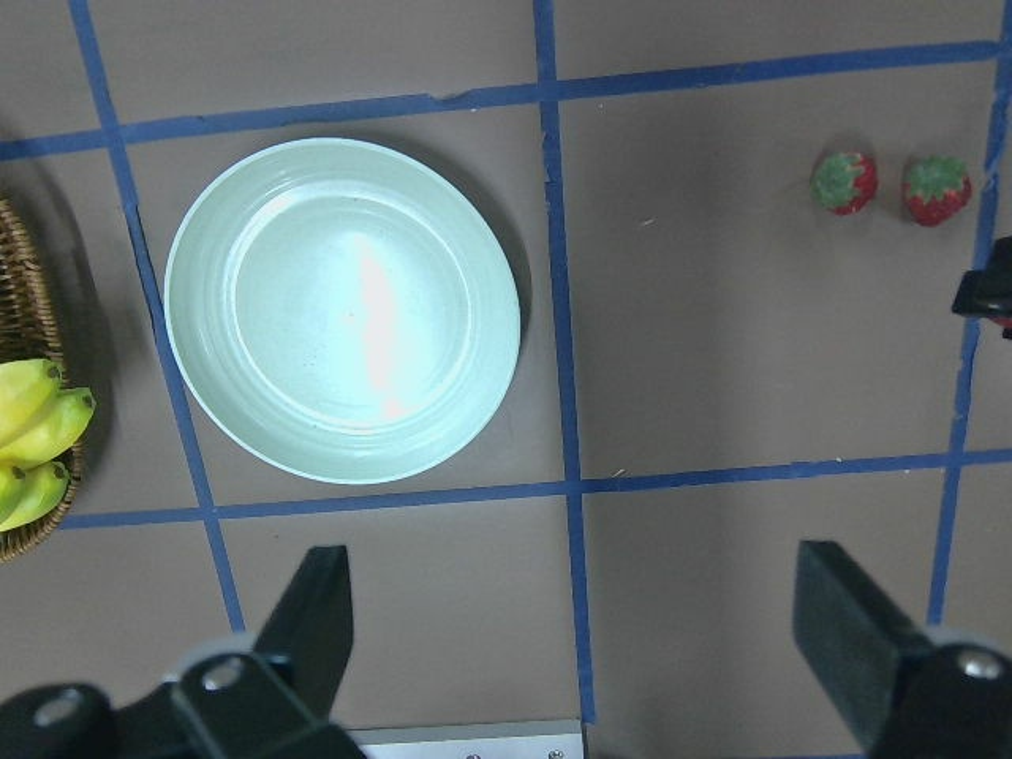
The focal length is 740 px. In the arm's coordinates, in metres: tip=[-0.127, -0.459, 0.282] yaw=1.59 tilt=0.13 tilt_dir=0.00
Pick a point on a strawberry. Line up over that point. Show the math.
Strawberry: at (936, 182)
Going straight down, the gripper lands at: (550, 284)
Offset right in the picture ≈ 0.196 m
Offset up in the picture ≈ 0.056 m
Picture right, in the arm's axes = (cos(yaw), sin(yaw)) = (cos(1.59), sin(1.59)) = (-0.019, 1.000)
Picture up, in the arm's axes = (-sin(yaw), cos(yaw)) = (-1.000, -0.019)
Move = offset right * picture right + offset up * picture up = 0.196 * (-0.019, 1.000) + 0.056 * (-1.000, -0.019) = (-0.060, 0.195) m
Target = tip + move = (-0.127, -0.459) + (-0.060, 0.195) = (-0.187, -0.264) m
Length of the move = sqrt((-0.060)^2 + 0.195^2) = 0.204 m
Lined up already (within 0.02 m)? 0.204 >= 0.02, so no
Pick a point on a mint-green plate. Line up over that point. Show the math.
Mint-green plate: at (342, 312)
Going straight down, the gripper lands at: (550, 284)
Offset right in the picture ≈ -0.120 m
Offset up in the picture ≈ -0.014 m
Picture right, in the arm's axes = (cos(yaw), sin(yaw)) = (cos(1.59), sin(1.59)) = (-0.019, 1.000)
Picture up, in the arm's axes = (-sin(yaw), cos(yaw)) = (-1.000, -0.019)
Move = offset right * picture right + offset up * picture up = -0.120 * (-0.019, 1.000) + (-0.014) * (-1.000, -0.019) = (0.016, -0.120) m
Target = tip + move = (-0.127, -0.459) + (0.016, -0.120) = (-0.111, -0.579) m
Length of the move = sqrt(0.016^2 + (-0.120)^2) = 0.121 m
Lined up already (within 0.02 m)? 0.121 >= 0.02, so no
